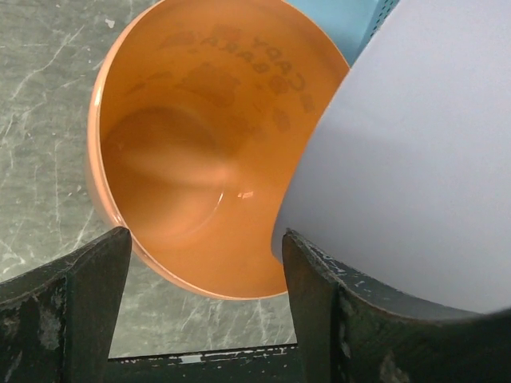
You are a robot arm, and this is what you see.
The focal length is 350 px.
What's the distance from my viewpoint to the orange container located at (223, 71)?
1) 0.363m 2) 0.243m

1

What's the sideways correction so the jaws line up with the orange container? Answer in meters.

Right 0.008m.

